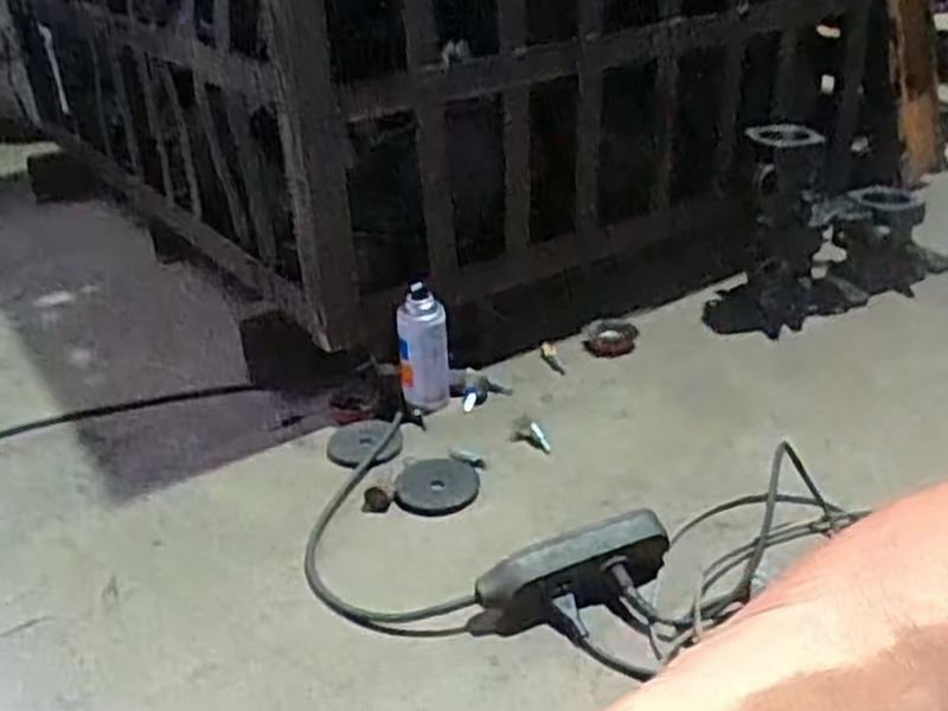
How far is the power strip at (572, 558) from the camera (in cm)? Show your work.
Edge pixels: (478, 601), (668, 536)
Real span ≈ 18.4 cm
Span in pixels = √((668 − 478)² + (601 − 536)²) = 201 px
Focal length ≈ 920 px
Depth = focal length × real span ÷ span in pixels = 920 × 18.4 ÷ 201 = 84.2 cm
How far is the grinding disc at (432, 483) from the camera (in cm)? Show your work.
Edge pixels: (394, 486), (480, 486)
Real span ≈ 9.5 cm
Span in pixels = 480 − 394 = 86 px
Depth = focal length × real span ÷ span in pixels = 920 × 9.5 ÷ 86 = 101.6 cm
